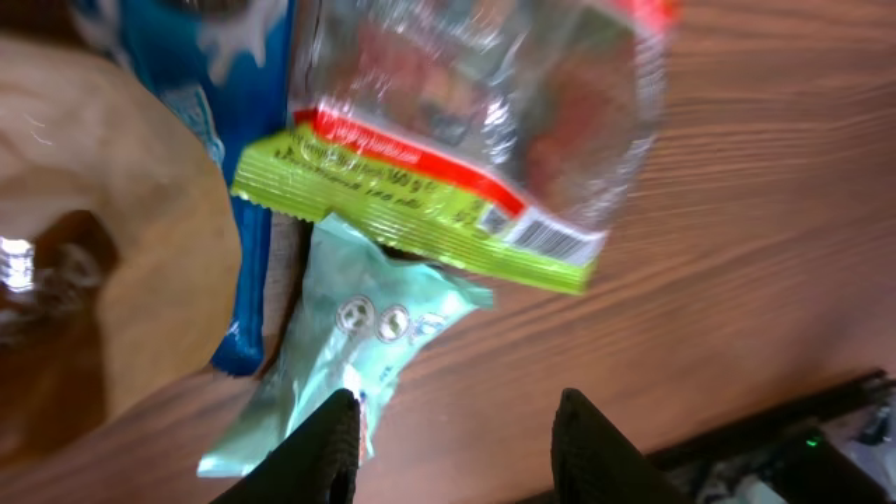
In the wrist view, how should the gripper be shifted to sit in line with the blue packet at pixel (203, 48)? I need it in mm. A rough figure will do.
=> 56 mm to the left; 69 mm up.
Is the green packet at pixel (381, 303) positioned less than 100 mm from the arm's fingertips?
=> Yes.
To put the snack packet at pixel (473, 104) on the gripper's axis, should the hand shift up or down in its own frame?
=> Up.
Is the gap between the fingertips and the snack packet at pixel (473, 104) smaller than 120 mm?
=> Yes.
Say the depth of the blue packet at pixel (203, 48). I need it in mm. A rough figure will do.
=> 105 mm.
